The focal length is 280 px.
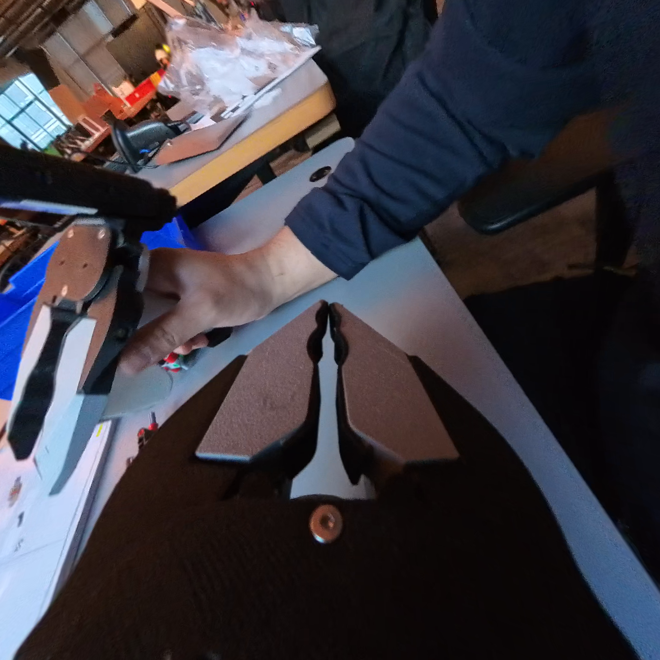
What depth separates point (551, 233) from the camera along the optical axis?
96.0 cm

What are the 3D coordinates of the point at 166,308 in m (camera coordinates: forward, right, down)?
(0.201, -0.119, -0.016)

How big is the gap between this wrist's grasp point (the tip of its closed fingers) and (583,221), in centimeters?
121.3

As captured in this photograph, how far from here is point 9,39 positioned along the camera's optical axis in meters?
4.240

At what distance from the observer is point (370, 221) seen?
8.32 inches

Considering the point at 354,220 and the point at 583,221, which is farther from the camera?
the point at 583,221

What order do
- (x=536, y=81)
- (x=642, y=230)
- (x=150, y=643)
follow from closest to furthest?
(x=150, y=643) < (x=642, y=230) < (x=536, y=81)

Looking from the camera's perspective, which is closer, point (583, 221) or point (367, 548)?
point (367, 548)

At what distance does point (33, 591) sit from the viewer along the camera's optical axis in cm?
20.3

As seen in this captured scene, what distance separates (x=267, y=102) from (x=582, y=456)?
605 millimetres

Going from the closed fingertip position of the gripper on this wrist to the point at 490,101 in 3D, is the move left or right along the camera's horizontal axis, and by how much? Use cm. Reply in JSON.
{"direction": "right", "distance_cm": 10.1}

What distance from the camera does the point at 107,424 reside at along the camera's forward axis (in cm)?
27.8

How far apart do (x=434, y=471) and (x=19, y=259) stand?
36.18 inches

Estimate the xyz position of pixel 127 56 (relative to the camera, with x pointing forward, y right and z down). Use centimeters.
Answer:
(454.8, -332.2, -448.5)

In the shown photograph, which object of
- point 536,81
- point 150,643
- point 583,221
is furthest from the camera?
point 583,221

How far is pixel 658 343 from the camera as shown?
0.134 meters

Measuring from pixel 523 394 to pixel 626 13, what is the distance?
15.9 centimetres

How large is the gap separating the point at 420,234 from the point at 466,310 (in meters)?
0.990

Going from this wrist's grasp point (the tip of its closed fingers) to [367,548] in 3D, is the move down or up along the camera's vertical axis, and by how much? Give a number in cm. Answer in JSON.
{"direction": "down", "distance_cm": 5.2}

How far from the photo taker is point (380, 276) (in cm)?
23.5

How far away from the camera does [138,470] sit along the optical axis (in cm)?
6.2

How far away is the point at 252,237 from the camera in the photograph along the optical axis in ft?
1.229

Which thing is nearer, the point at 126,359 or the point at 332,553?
the point at 332,553

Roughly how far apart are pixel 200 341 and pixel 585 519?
25.9cm

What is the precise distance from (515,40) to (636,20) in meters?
0.068

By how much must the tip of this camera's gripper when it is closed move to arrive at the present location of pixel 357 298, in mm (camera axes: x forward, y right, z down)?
(79, 23, -12)

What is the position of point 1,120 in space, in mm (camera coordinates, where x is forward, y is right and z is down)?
(4398, -5211, -3322)
